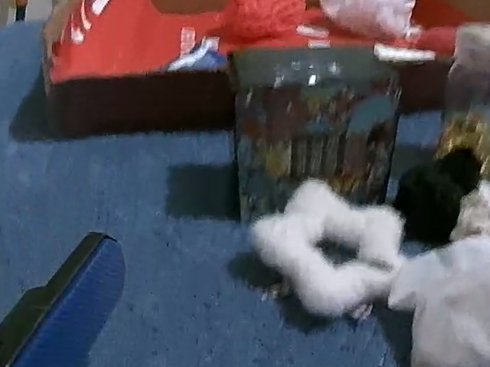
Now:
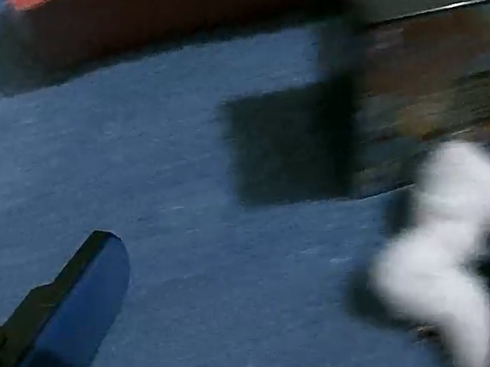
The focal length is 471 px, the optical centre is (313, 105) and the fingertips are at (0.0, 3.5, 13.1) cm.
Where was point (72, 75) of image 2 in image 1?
[76, 138]
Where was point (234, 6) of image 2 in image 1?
[191, 110]
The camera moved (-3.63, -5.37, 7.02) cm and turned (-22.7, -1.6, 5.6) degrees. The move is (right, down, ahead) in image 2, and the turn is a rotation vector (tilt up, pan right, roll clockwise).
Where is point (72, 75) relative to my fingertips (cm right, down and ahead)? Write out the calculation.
Match in image 1: (76, 138)
Lens distortion: too large to triangulate
Depth by eye ≈ 17.1 cm
Right of the camera ≈ -9.6 cm
Down from the camera ≈ -1.2 cm
Offset = (right, down, depth) − fingertips = (-9.6, -1.2, 17.1) − (0.0, 3.5, 13.1) = (-9.6, -4.7, 4.0) cm
Between the fingers? no
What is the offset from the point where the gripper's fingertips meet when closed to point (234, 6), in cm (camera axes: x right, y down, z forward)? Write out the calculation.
Match in image 1: (191, 110)
Lens distortion: small
With the camera's turn undone = (191, 110) rotated by (22.7, 1.6, -5.6) degrees = (188, -73)
Shift in y = -73 − 6 = -79 px
Pixels from centre = -73 − 105 = -178 px
Depth = (focal length × move down − pixels from centre × move ahead) ÷ shift = (471 × (-5.37) − (-178) × 7.02) ÷ (-79) = (-2529.27 − (-1249.56)) ÷ (-79) = -1279.71 ÷ (-79) = 16.2 cm
Right of the camera = (x − centre x) × depth ÷ focal length = (234 − 313) × 16.2 ÷ 471 = -2.7 cm
Down from the camera = (y − centre y) × depth ÷ focal length = (6 − 105) × 16.2 ÷ 471 = -3.4 cm
Offset = (right, down, depth) − fingertips = (-2.7, -3.4, 16.2) − (0.0, 3.5, 13.1) = (-2.7, -6.9, 3.1) cm
Between the fingers? no
